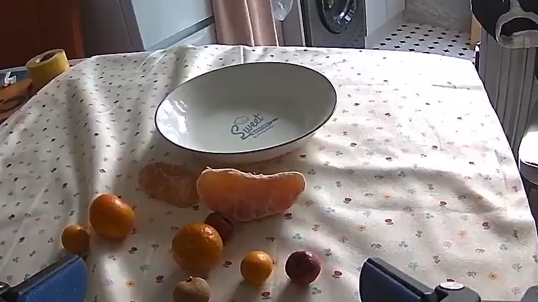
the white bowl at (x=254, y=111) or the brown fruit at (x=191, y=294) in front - the brown fruit
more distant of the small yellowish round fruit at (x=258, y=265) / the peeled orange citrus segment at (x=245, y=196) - the peeled orange citrus segment
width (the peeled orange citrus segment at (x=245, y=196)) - 4.1 cm
